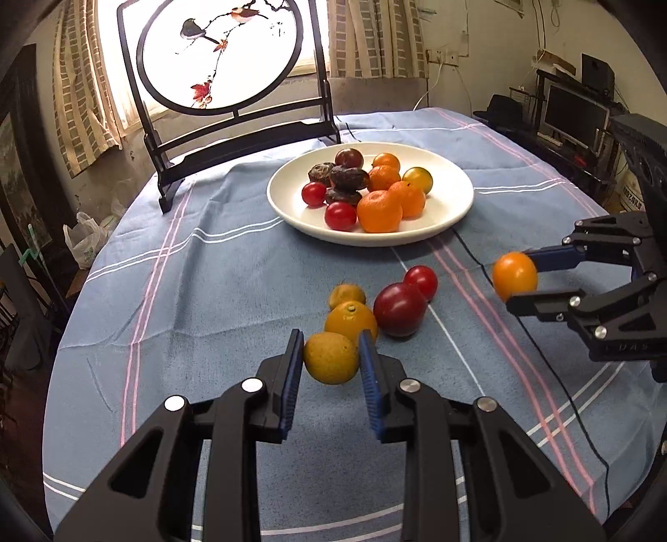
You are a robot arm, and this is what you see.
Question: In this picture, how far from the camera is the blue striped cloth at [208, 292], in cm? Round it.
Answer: Looks like 23 cm.

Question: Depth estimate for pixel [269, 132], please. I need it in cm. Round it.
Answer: Around 43 cm.

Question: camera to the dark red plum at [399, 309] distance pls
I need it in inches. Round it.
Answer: 7 in or so.

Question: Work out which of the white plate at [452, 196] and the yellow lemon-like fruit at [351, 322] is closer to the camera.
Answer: Looks like the yellow lemon-like fruit.

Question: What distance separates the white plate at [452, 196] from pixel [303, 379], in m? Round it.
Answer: ~0.27 m

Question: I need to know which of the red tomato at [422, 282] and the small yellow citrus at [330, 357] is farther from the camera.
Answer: The red tomato sits farther back.

